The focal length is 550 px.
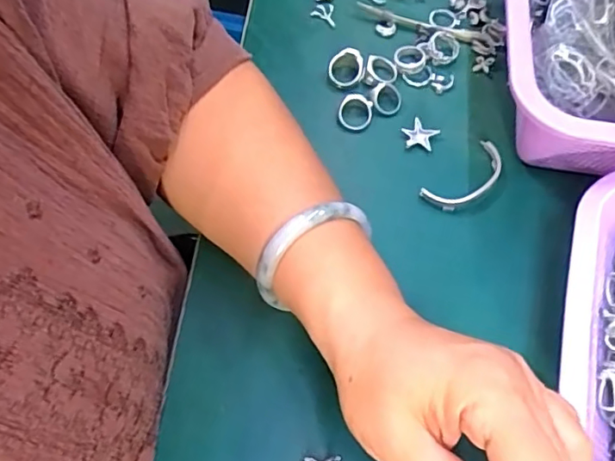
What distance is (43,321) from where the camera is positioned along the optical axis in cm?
20.0

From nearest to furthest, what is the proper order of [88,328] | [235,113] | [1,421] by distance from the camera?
1. [1,421]
2. [88,328]
3. [235,113]

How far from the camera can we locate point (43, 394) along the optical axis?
0.199 metres

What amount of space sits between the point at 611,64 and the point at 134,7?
0.263 meters

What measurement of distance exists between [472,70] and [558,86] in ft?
0.278

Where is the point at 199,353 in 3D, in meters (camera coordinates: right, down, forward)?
(-0.062, 0.071, 0.316)

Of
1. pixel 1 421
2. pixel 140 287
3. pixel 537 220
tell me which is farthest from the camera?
pixel 537 220

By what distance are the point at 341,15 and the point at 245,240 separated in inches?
8.70

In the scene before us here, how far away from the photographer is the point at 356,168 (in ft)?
1.213

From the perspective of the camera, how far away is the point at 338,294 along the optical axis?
0.822ft

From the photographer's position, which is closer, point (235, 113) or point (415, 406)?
point (415, 406)

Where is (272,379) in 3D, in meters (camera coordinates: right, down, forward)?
(-0.019, 0.083, 0.308)

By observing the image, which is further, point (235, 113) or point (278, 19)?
point (278, 19)

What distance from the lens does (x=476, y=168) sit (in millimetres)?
373

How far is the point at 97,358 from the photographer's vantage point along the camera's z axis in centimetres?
22.1

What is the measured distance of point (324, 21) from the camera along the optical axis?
0.422 meters

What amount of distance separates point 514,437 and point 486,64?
0.297 m

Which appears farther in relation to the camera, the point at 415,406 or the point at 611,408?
the point at 611,408

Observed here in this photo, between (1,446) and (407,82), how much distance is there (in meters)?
0.330

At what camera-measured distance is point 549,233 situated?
350 millimetres

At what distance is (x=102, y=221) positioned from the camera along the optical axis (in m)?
0.245

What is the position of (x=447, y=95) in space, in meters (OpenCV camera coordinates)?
(0.101, -0.098, 0.398)

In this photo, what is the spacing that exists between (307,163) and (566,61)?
0.169 m
